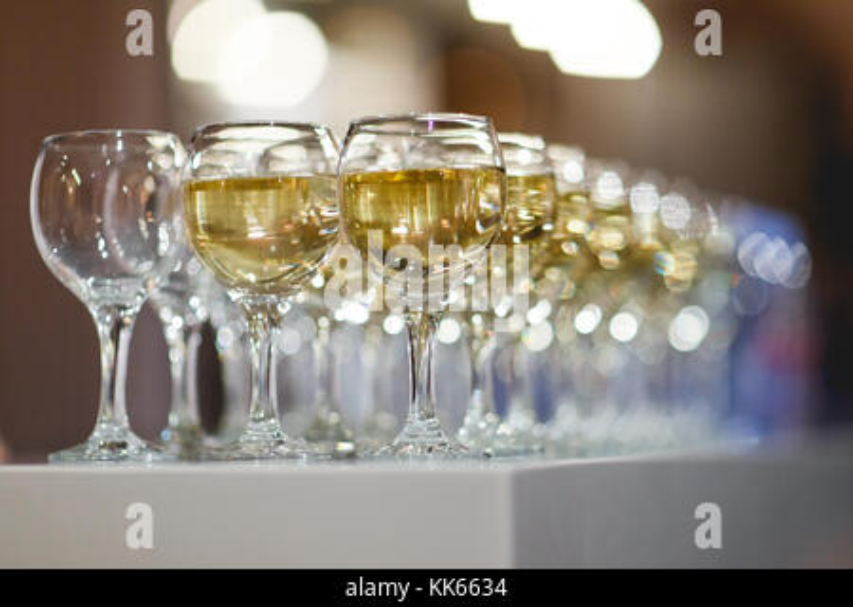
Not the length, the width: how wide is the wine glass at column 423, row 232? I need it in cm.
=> 7.0 cm
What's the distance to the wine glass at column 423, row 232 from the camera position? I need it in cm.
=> 96.1 cm
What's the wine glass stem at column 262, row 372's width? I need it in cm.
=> 0.9 cm
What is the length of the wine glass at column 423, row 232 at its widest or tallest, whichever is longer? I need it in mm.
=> 153 mm
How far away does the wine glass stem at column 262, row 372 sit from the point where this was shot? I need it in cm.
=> 101.5 cm
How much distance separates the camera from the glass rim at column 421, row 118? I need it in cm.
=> 98.0 cm
